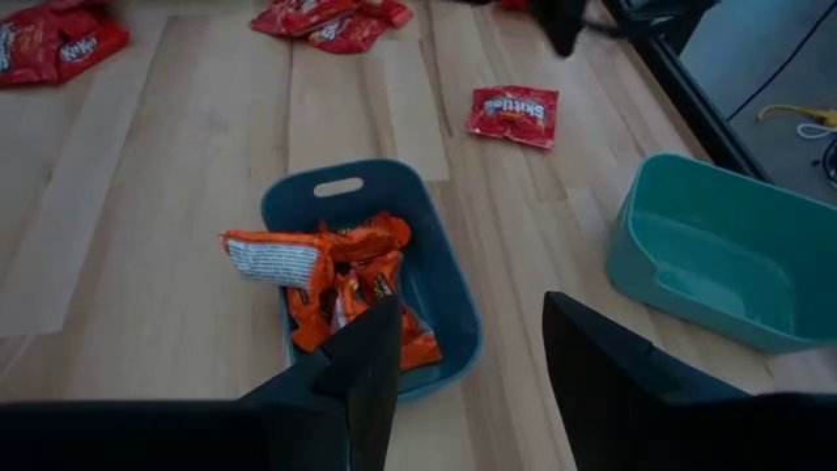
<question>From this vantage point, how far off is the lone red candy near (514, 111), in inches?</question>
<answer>The camera is 16 inches from the lone red candy near (514, 111).</answer>
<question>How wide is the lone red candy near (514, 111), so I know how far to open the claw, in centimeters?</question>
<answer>8 centimeters wide.</answer>
